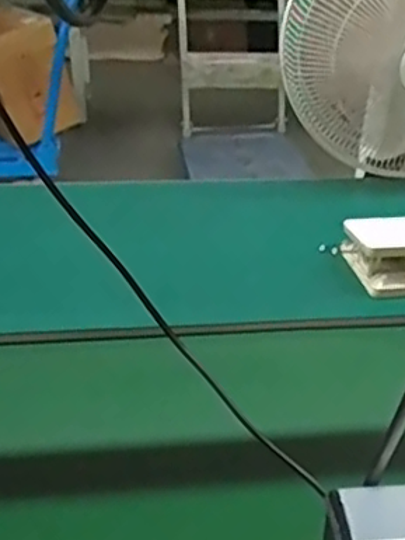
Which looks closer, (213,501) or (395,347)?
(213,501)

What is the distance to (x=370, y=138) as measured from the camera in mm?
1266

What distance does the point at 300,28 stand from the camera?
1079mm

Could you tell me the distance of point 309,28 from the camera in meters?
1.085

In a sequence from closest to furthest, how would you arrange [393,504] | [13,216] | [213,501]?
[393,504], [213,501], [13,216]

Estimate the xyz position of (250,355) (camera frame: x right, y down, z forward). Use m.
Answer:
(0.050, 0.089, 0.815)

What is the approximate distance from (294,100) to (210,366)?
0.516m

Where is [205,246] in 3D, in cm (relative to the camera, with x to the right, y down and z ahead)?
(0.6, -3.3, 116.5)

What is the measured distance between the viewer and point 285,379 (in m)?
0.816

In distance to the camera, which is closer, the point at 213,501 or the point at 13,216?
the point at 213,501

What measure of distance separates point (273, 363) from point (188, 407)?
129 millimetres

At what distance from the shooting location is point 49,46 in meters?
2.842

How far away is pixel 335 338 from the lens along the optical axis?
822mm

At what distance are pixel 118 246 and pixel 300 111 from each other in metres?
0.336

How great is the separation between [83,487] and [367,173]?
32.53 inches

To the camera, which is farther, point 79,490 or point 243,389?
point 243,389

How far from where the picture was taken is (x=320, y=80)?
1154mm

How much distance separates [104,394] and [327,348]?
0.242 metres

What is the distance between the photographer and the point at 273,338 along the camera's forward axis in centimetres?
82.2

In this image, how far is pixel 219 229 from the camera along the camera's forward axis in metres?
1.163

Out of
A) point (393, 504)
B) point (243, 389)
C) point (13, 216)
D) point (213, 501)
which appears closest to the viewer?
point (393, 504)

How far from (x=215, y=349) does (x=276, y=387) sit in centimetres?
7.6

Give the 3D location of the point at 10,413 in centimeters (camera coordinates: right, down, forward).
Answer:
(-16.1, 12.2, 67.5)
